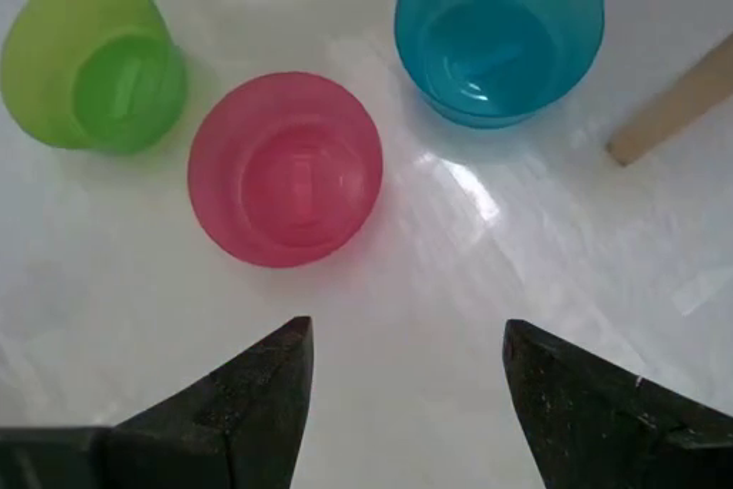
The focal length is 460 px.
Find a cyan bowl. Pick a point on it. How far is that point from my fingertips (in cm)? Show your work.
Where the fingertips would meet: pixel (415, 338), depth ≈ 10.9 cm
Cyan bowl: pixel (496, 52), depth ≈ 31.3 cm
Ahead = object depth - fingertip depth = 31.3 - 10.9 = 20.4 cm
Right of the fingertips ≈ 7.6 cm
Down from the fingertips ≈ -16.0 cm
Total distance = √(ahead² + right² + down²) = √(20.4² + 7.6² + (-16.0)²) = 27.0 cm
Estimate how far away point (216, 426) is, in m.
0.059
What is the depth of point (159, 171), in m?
0.351
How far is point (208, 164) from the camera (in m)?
0.300
